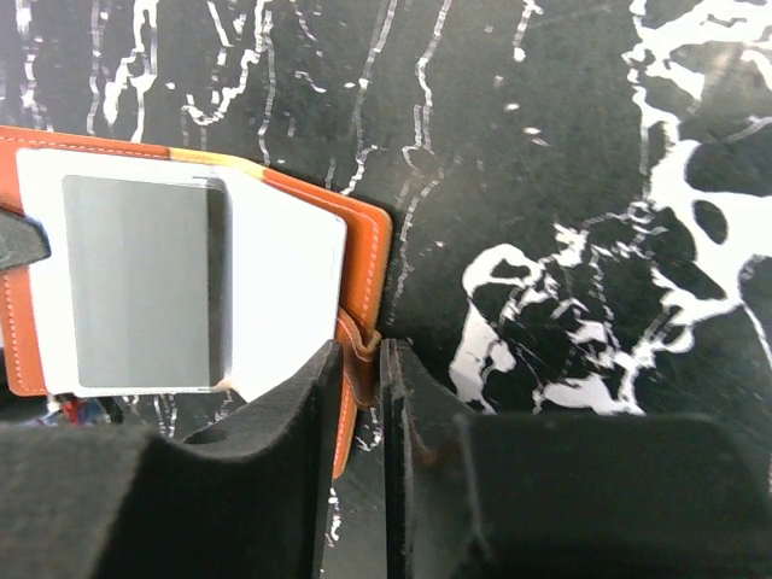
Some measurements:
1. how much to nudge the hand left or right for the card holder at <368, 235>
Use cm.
Right 0.3 cm.
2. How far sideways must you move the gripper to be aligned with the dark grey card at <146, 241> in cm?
Left 7.7 cm.
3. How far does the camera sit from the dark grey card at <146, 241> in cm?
16.8 cm.
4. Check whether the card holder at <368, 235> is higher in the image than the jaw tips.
Yes.
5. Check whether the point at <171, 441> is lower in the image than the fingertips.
Yes.
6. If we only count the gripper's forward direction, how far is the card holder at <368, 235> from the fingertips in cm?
2.3 cm.
